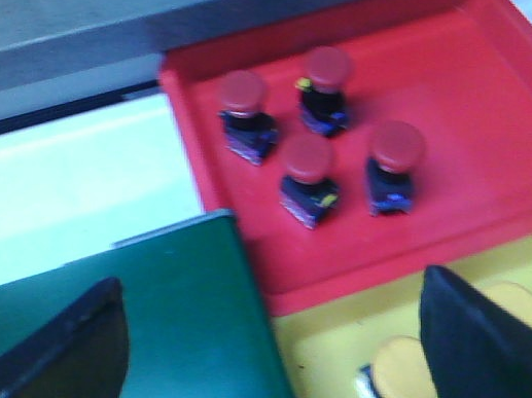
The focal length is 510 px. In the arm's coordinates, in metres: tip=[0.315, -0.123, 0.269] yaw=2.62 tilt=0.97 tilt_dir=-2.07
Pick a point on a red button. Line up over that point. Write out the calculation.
Red button: pixel (397, 142)
Spot straight below the gripper: below the picture
Offset right in the picture ≈ 0.075 m
Offset up in the picture ≈ 0.168 m
Picture right, in the arm's axes = (cos(yaw), sin(yaw)) = (cos(2.62), sin(2.62)) = (-0.867, 0.498)
Picture up, in the arm's axes = (-sin(yaw), cos(yaw)) = (-0.498, -0.867)
Move = offset right * picture right + offset up * picture up = 0.075 * (-0.867, 0.498) + 0.168 * (-0.498, -0.867) = (-0.149, -0.108) m
Target = tip + move = (0.315, -0.123) + (-0.149, -0.108) = (0.166, -0.231) m
Length of the move = sqrt((-0.149)^2 + (-0.108)^2) = 0.184 m
Lined up to begin with (within 0.02 m)? 0.184 >= 0.02, so no
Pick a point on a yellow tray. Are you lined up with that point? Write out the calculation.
Yellow tray: pixel (326, 340)
Spot straight below the gripper: below the picture
Offset right in the picture ≈ 0.023 m
Offset up in the picture ≈ 0.064 m
Picture right, in the arm's axes = (cos(yaw), sin(yaw)) = (cos(2.62), sin(2.62)) = (-0.867, 0.498)
Picture up, in the arm's axes = (-sin(yaw), cos(yaw)) = (-0.498, -0.867)
Move = offset right * picture right + offset up * picture up = 0.023 * (-0.867, 0.498) + 0.064 * (-0.498, -0.867) = (-0.052, -0.044) m
Target = tip + move = (0.315, -0.123) + (-0.052, -0.044) = (0.263, -0.167) m
Length of the move = sqrt((-0.052)^2 + (-0.044)^2) = 0.068 m
Lined up (within 0.02 m)? 0.068 >= 0.02, so no
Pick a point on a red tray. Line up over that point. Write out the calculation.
Red tray: pixel (452, 63)
Spot straight below the gripper: below the picture
Offset right in the picture ≈ 0.156 m
Offset up in the picture ≈ 0.310 m
Picture right, in the arm's axes = (cos(yaw), sin(yaw)) = (cos(2.62), sin(2.62)) = (-0.867, 0.498)
Picture up, in the arm's axes = (-sin(yaw), cos(yaw)) = (-0.498, -0.867)
Move = offset right * picture right + offset up * picture up = 0.156 * (-0.867, 0.498) + 0.310 * (-0.498, -0.867) = (-0.290, -0.191) m
Target = tip + move = (0.315, -0.123) + (-0.290, -0.191) = (0.025, -0.314) m
Length of the move = sqrt((-0.290)^2 + (-0.191)^2) = 0.347 m
Lined up to begin with (within 0.02 m)? 0.347 >= 0.02, so no
